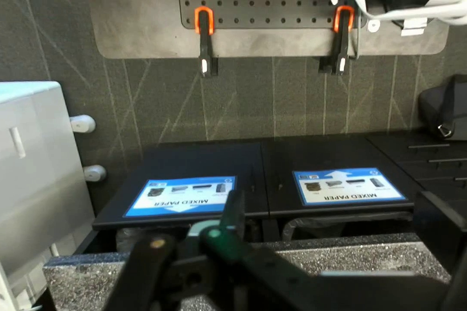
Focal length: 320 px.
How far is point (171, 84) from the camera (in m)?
1.336
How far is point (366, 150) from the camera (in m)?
1.209
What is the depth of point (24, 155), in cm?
104.5
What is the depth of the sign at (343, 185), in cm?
94.3
